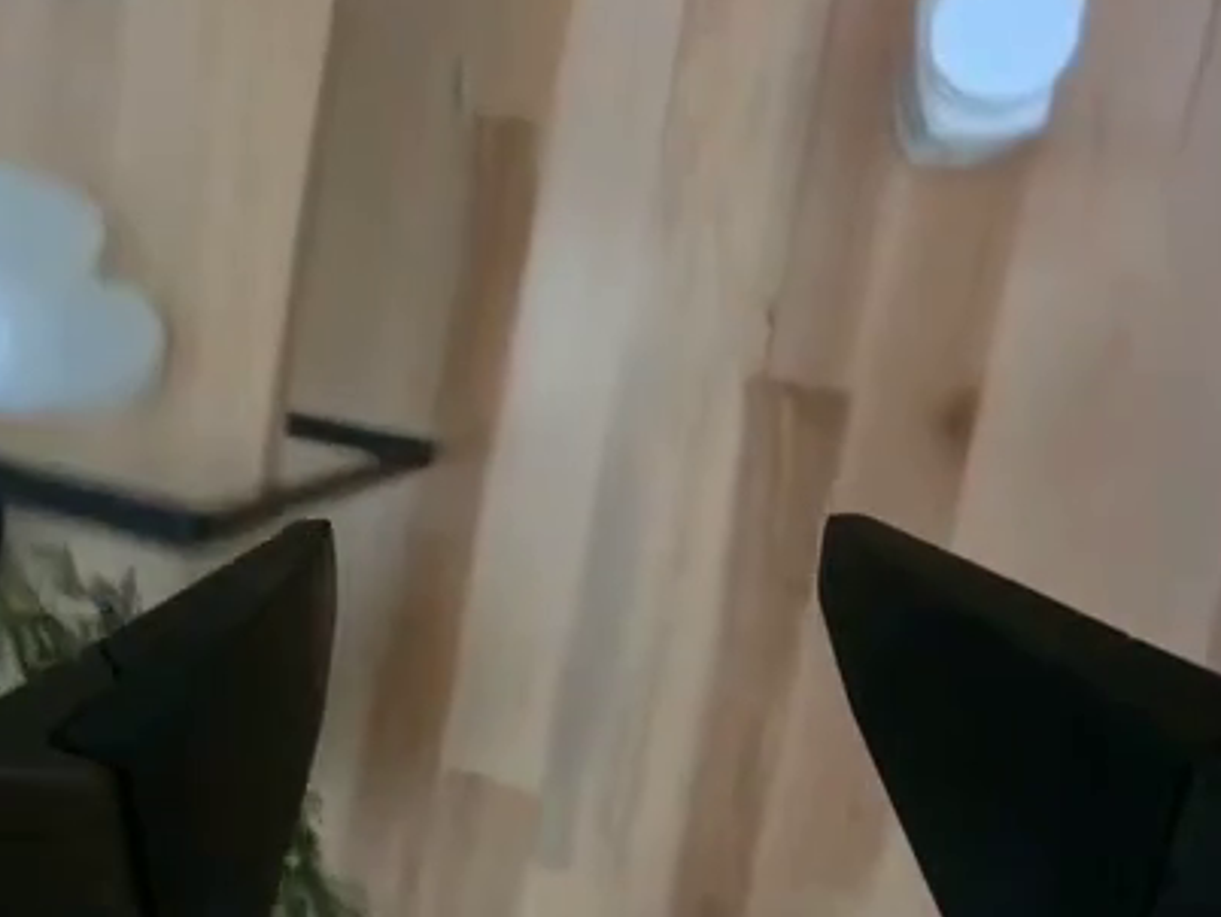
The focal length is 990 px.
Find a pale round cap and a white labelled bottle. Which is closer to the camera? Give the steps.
Pale round cap: pixel (1006, 16), depth ≈ 26.8 cm
White labelled bottle: pixel (13, 350), depth ≈ 21.0 cm
Compare the depths: 21.0 < 26.8
Answer: white labelled bottle
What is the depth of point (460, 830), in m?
0.404
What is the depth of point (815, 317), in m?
0.361
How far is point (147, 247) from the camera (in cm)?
26.5
